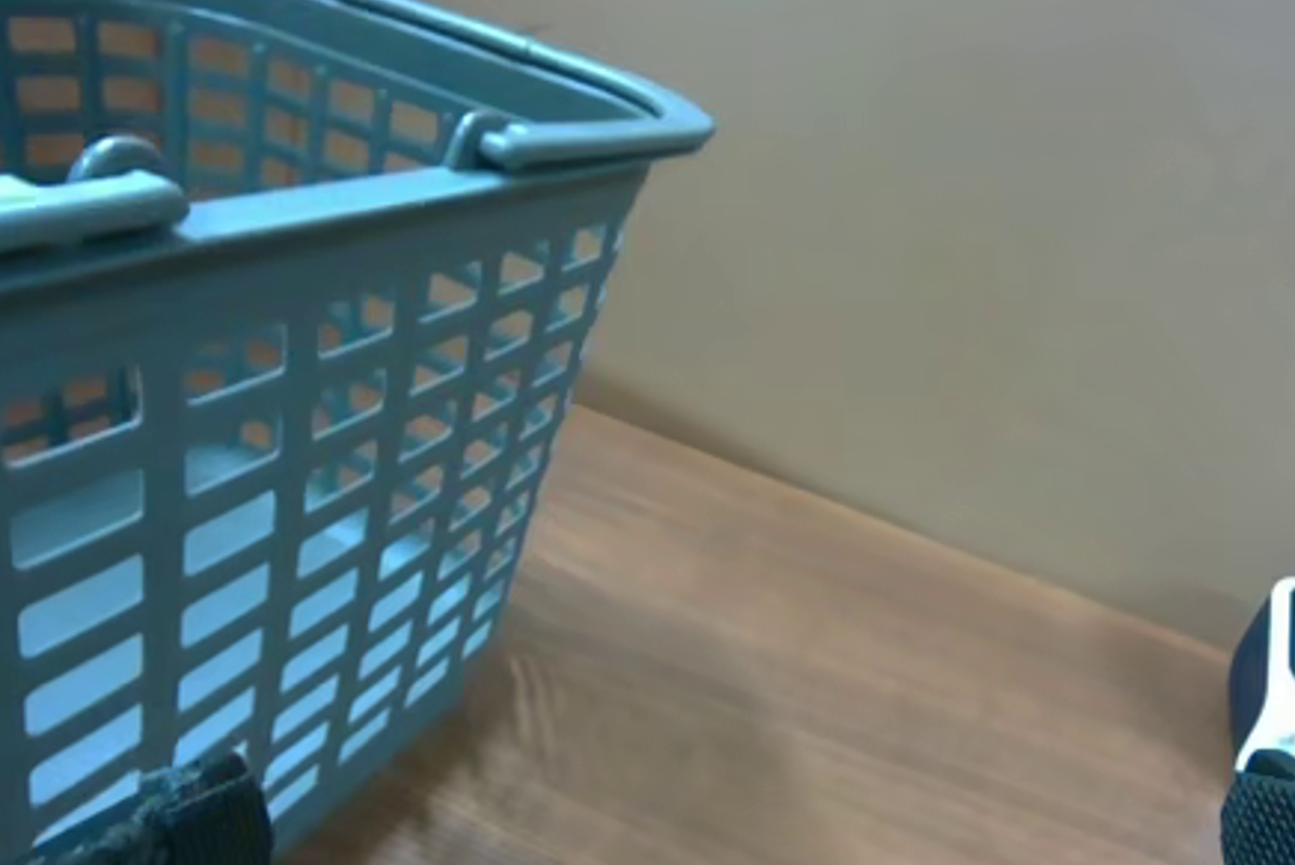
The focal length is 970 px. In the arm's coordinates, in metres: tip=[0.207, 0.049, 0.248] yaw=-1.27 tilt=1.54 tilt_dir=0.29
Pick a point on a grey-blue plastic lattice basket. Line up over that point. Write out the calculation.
Grey-blue plastic lattice basket: pixel (188, 462)
Going straight down, the gripper lands: below the image
Gap right in the image ≈ -0.113 m
Gap up in the image ≈ 0.119 m
Image right, in the arm's axes = (cos(yaw), sin(yaw)) = (cos(-1.27), sin(-1.27)) = (0.296, -0.955)
Image up, in the arm's axes = (-sin(yaw), cos(yaw)) = (0.955, 0.296)
Move = gap right × image right + gap up × image up = -0.113 × (0.296, -0.955) + 0.119 × (0.955, 0.296) = (0.080, 0.143) m
Goal = tip + move = (0.207, 0.049) + (0.080, 0.143) = (0.287, 0.192) m
Length of the move = √(0.080² + 0.143²) = 0.164 m
Lined up to begin with (within 0.02 m)? 0.164 ≥ 0.02, so no
